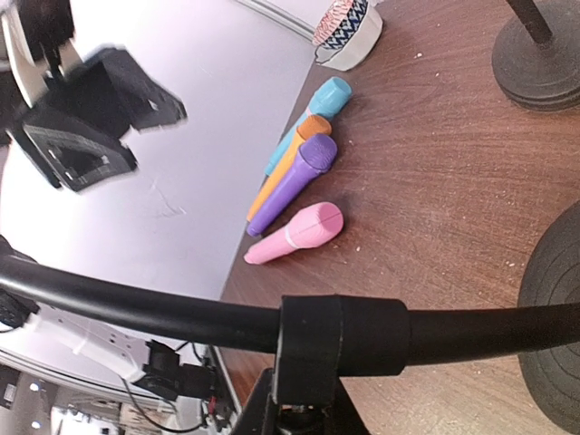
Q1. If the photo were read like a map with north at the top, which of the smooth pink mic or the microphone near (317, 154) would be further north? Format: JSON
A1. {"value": "the microphone"}

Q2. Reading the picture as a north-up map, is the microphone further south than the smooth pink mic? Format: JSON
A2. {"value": "no"}

